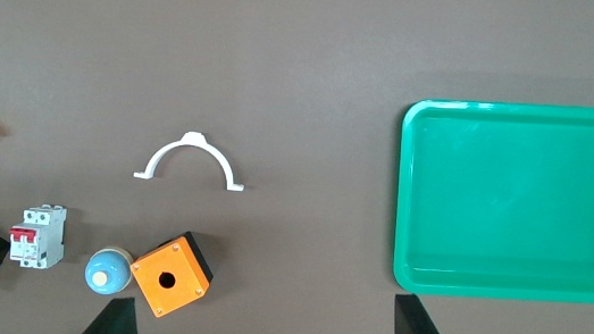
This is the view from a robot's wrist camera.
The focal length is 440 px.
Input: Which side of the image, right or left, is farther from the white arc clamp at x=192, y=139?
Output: Right
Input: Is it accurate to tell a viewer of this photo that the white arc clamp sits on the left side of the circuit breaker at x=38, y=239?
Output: No
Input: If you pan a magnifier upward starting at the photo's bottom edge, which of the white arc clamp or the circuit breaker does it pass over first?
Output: The circuit breaker
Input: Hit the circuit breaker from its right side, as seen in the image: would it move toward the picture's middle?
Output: No
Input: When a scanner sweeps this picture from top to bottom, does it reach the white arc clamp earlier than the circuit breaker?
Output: Yes
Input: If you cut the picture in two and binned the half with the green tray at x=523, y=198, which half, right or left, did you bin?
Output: Right
